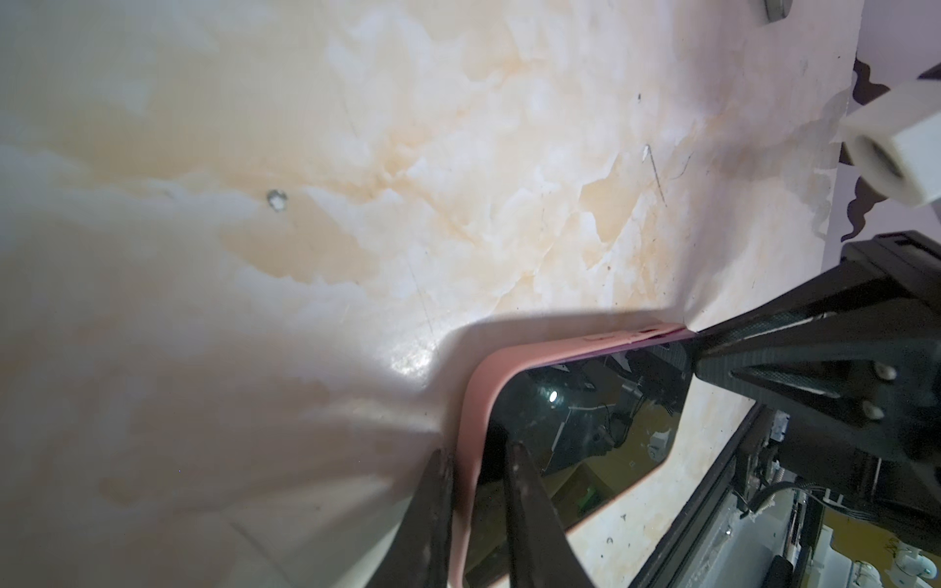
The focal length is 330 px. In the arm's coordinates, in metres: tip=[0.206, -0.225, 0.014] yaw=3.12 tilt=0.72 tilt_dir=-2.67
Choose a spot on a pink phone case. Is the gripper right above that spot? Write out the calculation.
Pink phone case: at (471, 407)
Going straight down, the gripper lands at: (473, 470)
Error right in the image ~ 0.001 m
Error up in the image ~ 0.017 m
Image right, in the arm's axes = (cos(yaw), sin(yaw)) = (cos(3.12), sin(3.12)) = (-1.000, 0.022)
Image up, in the arm's axes = (-sin(yaw), cos(yaw)) = (-0.022, -1.000)
Move = error right * image right + error up * image up = 0.001 * (-1.000, 0.022) + 0.017 * (-0.022, -1.000) = (-0.001, -0.017) m
New position = tip + move = (0.206, -0.225) + (-0.001, -0.017) = (0.205, -0.242) m
Length of the move = sqrt((-0.001)**2 + (-0.017)**2) = 0.017 m
Lined up (within 0.02 m)? 0.017 < 0.02, so yes
